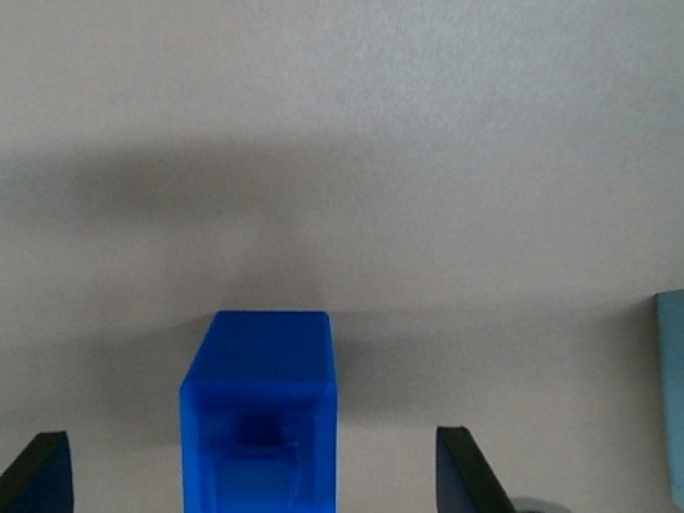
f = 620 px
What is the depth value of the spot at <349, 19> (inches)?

8.7 in.

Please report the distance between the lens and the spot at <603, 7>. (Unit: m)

0.227 m.

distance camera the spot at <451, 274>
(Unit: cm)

24.7 cm.

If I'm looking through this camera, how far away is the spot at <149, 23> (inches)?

8.6 in.

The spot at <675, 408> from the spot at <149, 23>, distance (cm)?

24.7 cm.

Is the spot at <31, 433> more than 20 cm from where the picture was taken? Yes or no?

Yes.

